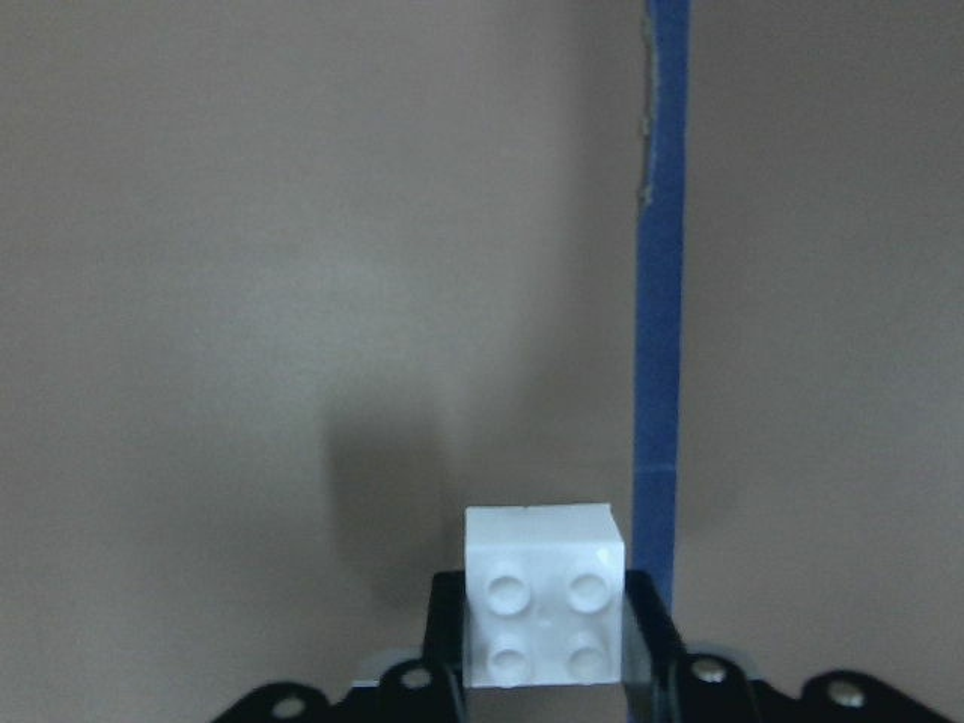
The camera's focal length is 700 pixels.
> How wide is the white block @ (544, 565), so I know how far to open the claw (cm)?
I'd estimate 3.2 cm.
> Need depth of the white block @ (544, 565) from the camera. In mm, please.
143 mm or so.
